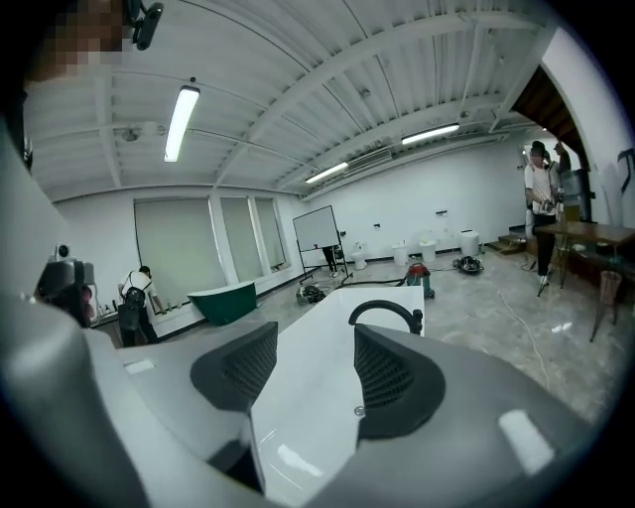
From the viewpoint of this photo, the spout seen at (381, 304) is 0.4 metres away.
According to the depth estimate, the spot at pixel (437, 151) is 2.7 metres from the camera.
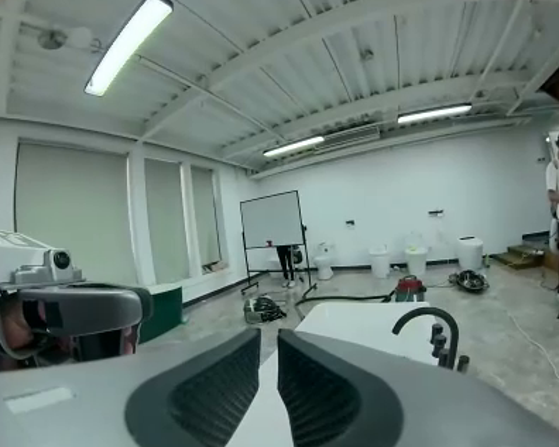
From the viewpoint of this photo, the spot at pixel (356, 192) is 4.6 metres away.
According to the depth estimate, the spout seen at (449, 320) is 0.5 metres from the camera.
